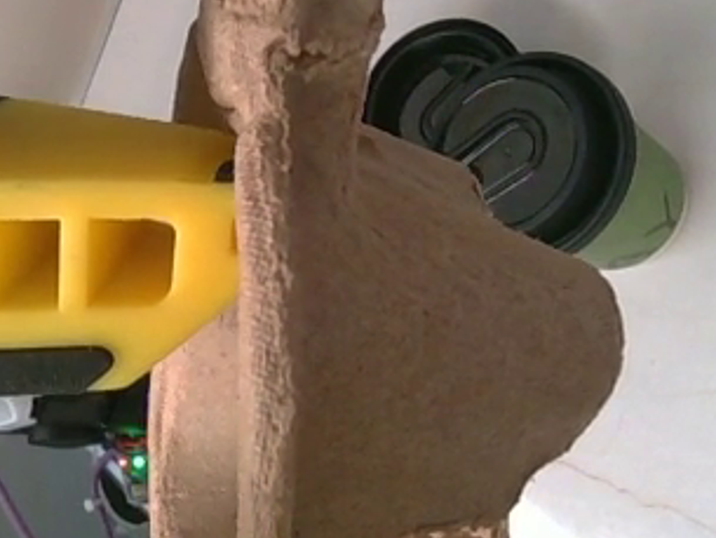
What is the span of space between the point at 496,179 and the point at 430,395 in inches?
11.00

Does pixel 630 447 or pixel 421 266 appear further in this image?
pixel 630 447

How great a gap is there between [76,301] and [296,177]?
0.098 feet

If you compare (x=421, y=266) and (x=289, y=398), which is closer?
(x=289, y=398)

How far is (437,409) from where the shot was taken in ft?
0.38

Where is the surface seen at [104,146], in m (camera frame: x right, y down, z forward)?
(-0.031, -0.015, 0.110)

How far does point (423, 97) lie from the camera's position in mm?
503

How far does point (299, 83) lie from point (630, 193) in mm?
313

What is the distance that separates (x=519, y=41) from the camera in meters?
0.53

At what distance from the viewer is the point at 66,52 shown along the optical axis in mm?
836

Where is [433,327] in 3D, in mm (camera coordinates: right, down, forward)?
(8, 7, 110)

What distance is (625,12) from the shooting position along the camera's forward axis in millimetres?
490

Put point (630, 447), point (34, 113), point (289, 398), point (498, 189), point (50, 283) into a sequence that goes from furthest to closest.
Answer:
point (630, 447), point (498, 189), point (34, 113), point (50, 283), point (289, 398)

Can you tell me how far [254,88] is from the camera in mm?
84

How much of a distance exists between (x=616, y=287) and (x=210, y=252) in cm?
39.5

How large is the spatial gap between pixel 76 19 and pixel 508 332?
2.620 feet

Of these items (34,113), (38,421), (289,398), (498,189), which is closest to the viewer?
(289,398)

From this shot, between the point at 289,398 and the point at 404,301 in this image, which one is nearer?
the point at 289,398

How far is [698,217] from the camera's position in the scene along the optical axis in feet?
1.49

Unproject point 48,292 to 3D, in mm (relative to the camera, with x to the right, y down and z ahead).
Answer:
(-35, 3, 100)

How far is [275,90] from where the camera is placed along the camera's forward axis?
3.30 inches

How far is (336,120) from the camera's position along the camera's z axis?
9.1 centimetres
